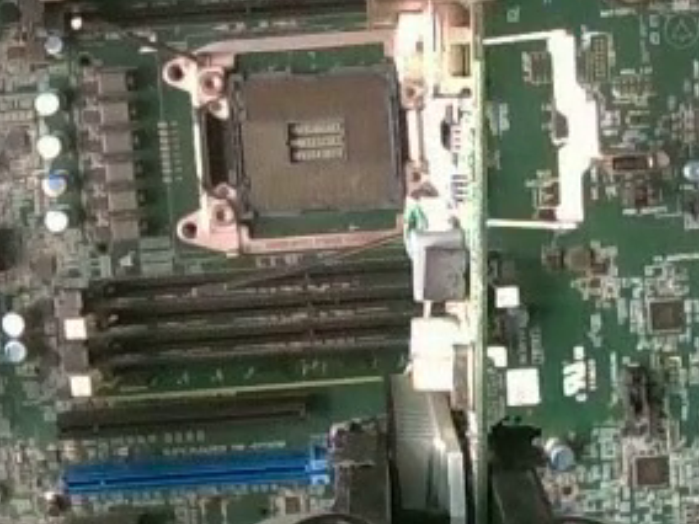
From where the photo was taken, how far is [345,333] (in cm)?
35.0

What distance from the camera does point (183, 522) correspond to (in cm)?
36.9

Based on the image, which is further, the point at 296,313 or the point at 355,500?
the point at 296,313

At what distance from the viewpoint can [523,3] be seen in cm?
33.4

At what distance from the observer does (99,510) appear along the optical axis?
36.9 cm

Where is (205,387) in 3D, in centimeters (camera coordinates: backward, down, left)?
(-35.6, 4.5, 5.2)

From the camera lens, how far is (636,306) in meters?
0.351

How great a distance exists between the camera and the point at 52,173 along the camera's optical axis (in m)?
0.344

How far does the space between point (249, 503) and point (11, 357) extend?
0.101 metres

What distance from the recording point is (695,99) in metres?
0.338

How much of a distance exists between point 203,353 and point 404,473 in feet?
0.714

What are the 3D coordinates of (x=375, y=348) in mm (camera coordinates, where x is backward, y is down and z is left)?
(-352, 30, -9)

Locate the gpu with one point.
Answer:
(446, 220)

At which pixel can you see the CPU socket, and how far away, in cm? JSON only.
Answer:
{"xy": [299, 134], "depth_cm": 34.1}

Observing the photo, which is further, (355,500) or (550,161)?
(550,161)

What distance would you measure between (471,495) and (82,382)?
0.231 meters

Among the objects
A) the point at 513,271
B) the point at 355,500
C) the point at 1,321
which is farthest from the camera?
the point at 1,321

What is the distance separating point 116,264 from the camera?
1.155 feet

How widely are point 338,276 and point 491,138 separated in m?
0.073
